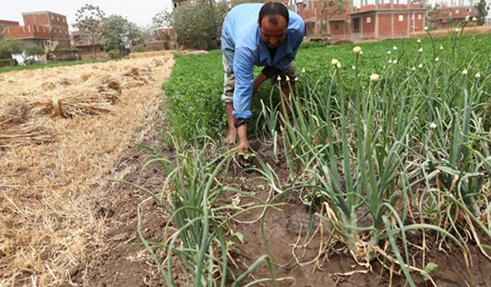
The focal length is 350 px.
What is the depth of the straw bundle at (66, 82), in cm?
698.8
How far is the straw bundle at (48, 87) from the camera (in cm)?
649.2
